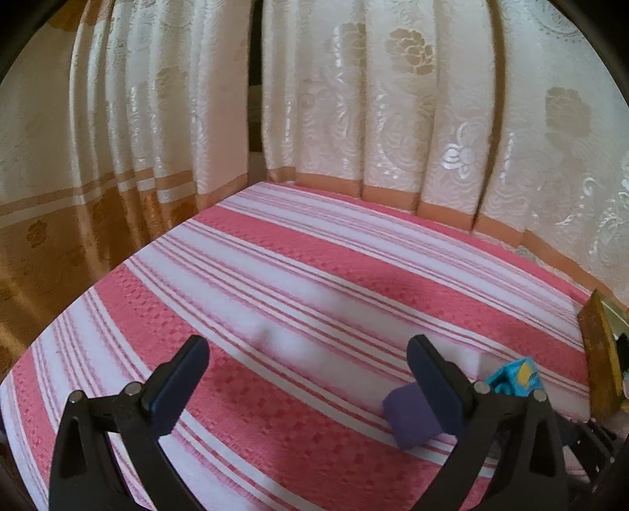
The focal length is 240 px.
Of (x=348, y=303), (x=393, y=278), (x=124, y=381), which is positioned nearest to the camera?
(x=124, y=381)

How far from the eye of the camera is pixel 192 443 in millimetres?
105

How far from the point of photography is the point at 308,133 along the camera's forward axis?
348mm

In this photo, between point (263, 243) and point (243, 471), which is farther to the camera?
point (263, 243)

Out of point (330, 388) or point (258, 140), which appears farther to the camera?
point (258, 140)

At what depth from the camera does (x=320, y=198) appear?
0.379m

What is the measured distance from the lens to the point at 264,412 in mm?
128

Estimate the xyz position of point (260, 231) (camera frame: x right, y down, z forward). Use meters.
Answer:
(-0.059, -0.047, 0.294)

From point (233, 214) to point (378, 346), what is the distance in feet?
0.877

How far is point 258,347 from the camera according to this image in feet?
0.547

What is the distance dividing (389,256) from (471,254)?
131 millimetres

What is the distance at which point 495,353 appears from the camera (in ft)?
0.504

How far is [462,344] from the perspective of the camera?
16.5cm

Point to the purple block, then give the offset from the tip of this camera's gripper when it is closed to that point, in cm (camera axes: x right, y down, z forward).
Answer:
(409, 417), offset (5.8, 4.9, -2.2)

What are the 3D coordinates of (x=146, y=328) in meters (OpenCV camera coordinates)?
(-0.140, 0.051, 0.170)

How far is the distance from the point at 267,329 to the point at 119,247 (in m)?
0.894

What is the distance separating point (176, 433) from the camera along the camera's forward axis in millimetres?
108

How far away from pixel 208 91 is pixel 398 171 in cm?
30.3
